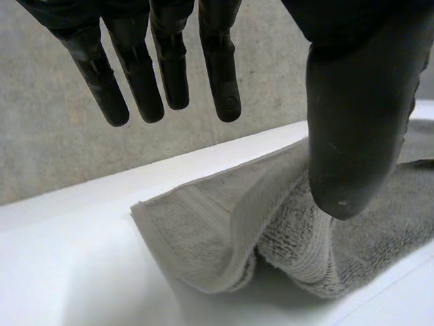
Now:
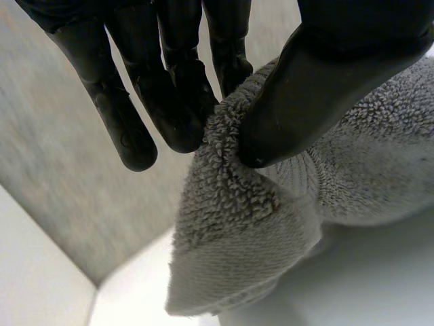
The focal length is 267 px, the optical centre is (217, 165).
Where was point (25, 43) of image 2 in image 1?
out of view
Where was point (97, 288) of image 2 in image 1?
out of view
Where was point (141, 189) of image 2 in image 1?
[63, 127]
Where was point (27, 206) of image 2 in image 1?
out of view
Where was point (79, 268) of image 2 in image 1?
out of view
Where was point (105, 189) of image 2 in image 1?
[19, 110]
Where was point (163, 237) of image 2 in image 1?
[70, 185]
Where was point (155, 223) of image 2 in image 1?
[66, 169]
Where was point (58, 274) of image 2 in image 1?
out of view
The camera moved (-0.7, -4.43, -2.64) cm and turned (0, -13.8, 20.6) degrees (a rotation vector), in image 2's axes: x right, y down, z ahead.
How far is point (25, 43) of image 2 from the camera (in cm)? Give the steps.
Same point in image 1: out of view, so can't triangulate
Estimated depth ≈ 54.3 cm
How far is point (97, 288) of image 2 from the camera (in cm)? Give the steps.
Same point in image 1: out of view, so can't triangulate
Estimated depth ≈ 56.1 cm
